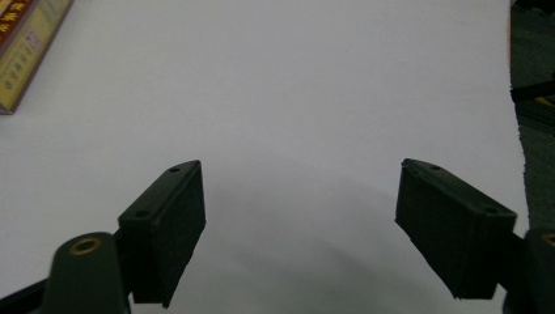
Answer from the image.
What is the depth value of the spot at 231,247 in cm? -> about 12.5 cm
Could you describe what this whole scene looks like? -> The view looks down on a mostly empty white surface, with two black gripper fingers spread apart near the bottom. Part of a yellow and red box with printed characters shows in the upper left corner. Along the right side the white surface ends and a darker area begins.
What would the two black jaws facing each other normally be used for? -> gripping and picking up objects
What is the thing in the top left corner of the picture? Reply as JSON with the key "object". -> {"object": "box"}
How far off is the spot at 478,68 from whoever took this picture in cm? -> about 22.3 cm
Say which is nearer to the lens: the spot at 113,199 or the box at pixel 25,45. -> the spot at 113,199
